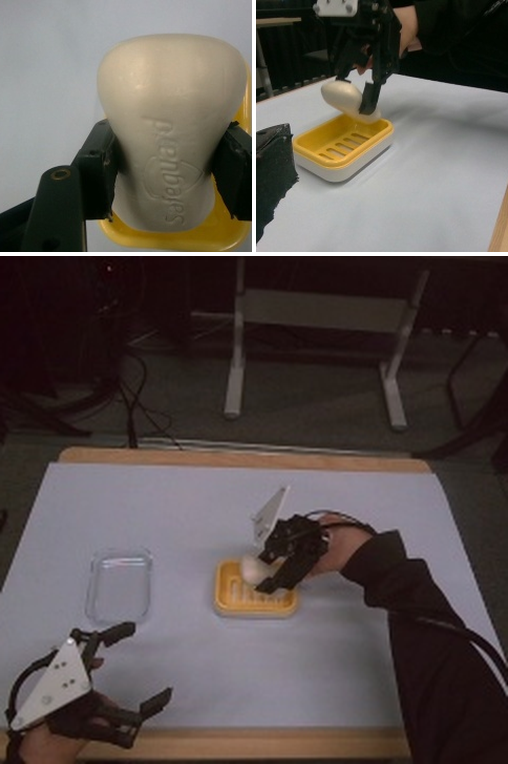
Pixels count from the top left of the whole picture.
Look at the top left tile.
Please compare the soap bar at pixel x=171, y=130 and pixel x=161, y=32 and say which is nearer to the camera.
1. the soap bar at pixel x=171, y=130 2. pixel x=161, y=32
1. the soap bar at pixel x=171, y=130
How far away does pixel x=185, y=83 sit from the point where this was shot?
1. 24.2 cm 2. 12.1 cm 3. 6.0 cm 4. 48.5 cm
3. 6.0 cm
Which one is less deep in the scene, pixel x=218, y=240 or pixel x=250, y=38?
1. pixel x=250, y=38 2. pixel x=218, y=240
2. pixel x=218, y=240
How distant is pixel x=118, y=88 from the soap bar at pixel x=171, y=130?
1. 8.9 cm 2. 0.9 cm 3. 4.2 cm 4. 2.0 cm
4. 2.0 cm
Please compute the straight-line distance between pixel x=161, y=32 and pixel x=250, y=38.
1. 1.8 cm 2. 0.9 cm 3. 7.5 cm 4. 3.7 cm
3. 7.5 cm
